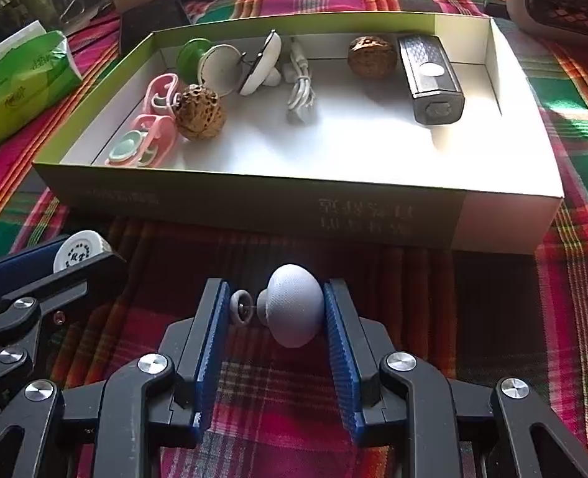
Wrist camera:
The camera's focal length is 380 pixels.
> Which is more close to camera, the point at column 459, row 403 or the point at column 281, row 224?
the point at column 459, row 403
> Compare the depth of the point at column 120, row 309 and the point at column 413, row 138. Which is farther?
the point at column 413, row 138
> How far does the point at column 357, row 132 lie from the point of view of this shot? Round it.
19 cm
